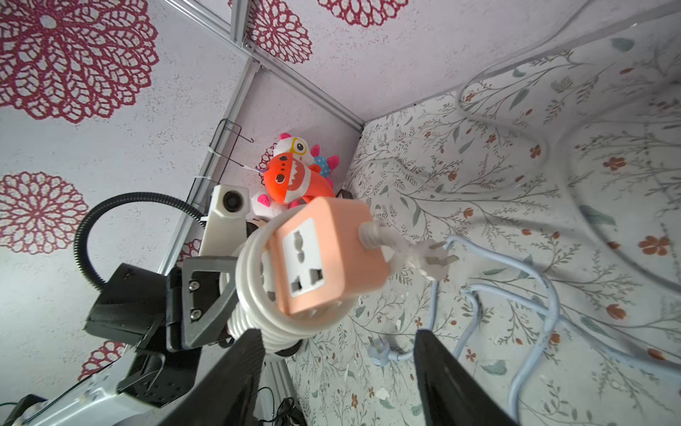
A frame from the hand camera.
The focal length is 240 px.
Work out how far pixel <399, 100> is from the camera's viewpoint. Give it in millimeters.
approximately 633 millimeters
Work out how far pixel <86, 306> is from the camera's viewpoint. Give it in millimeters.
approximately 585 millimeters
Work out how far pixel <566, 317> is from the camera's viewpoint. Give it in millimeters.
approximately 232 millimeters
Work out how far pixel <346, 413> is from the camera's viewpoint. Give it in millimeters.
approximately 420 millimeters
